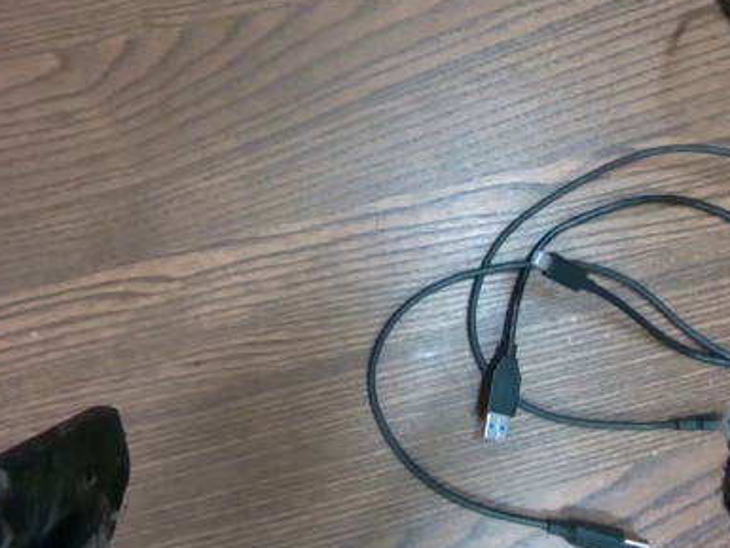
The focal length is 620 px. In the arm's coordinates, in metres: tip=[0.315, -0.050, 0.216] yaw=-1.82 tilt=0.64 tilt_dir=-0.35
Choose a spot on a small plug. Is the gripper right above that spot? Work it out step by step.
Small plug: pixel (503, 378)
Where the gripper would land: (400, 372)
Offset right in the picture: about 0.051 m
Offset up in the picture: about -0.002 m
Picture right, in the arm's axes = (cos(yaw), sin(yaw)) = (cos(-1.82), sin(-1.82)) = (-0.247, -0.969)
Picture up, in the arm's axes = (-sin(yaw), cos(yaw)) = (0.969, -0.247)
Move = offset right * picture right + offset up * picture up = 0.051 * (-0.247, -0.969) + (-0.002) * (0.969, -0.247) = (-0.015, -0.049) m
New position = tip + move = (0.315, -0.050) + (-0.015, -0.049) = (0.300, -0.099) m
Length of the move = sqrt((-0.015)^2 + (-0.049)^2) = 0.051 m
Lined up (within 0.02 m)? 0.051 >= 0.02, so no
